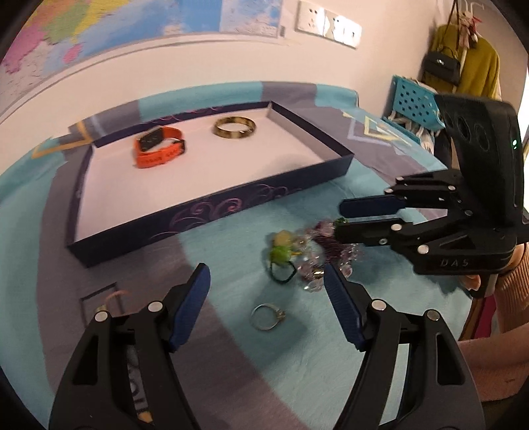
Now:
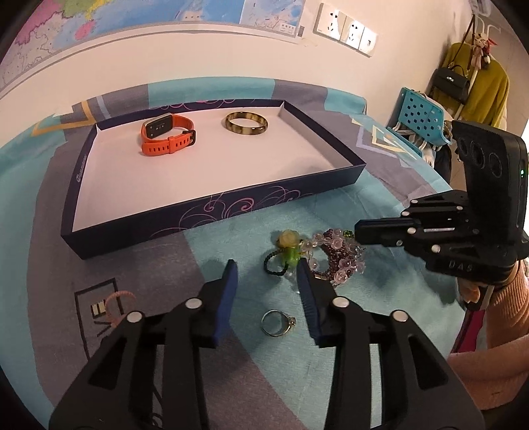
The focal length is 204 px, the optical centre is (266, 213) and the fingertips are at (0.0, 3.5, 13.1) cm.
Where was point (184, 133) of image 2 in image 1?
[175, 143]
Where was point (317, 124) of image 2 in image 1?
[305, 121]
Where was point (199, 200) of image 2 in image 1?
[187, 204]
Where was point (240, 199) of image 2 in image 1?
[226, 200]
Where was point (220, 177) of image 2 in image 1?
[208, 181]
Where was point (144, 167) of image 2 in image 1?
[138, 178]
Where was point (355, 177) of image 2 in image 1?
[345, 168]
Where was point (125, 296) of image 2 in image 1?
[125, 298]
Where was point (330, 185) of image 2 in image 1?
[319, 179]
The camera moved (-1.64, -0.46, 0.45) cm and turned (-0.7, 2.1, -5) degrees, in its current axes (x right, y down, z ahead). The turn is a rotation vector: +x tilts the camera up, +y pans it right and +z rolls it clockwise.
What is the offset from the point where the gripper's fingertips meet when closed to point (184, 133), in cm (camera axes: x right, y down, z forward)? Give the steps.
In image 1: (175, 143)
Lens distortion: too large to triangulate
Estimated depth ≈ 19.7 cm
Right of the camera ≈ -8.8 cm
Down from the camera ≈ -8.7 cm
Offset = (right, down, depth) - fingertips = (-8.8, -8.7, 19.7) - (0.0, 3.5, 13.1) = (-8.8, -12.2, 6.6) cm
If I closed now, would that point be between the fingertips? no
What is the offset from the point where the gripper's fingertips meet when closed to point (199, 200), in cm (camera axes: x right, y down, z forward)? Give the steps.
In image 1: (187, 204)
Lens distortion: too large to triangulate
Estimated depth ≈ 12.8 cm
Right of the camera = (x - centre x) * depth / focal length = (199 - 266) * 12.8 / 204 = -4.2 cm
Down from the camera = (y - centre y) * depth / focal length = (200 - 213) * 12.8 / 204 = -0.8 cm
Offset = (right, down, depth) - fingertips = (-4.2, -0.8, 12.8) - (0.0, 3.5, 13.1) = (-4.2, -4.3, -0.3) cm
If I closed now, would that point be between the fingertips? no
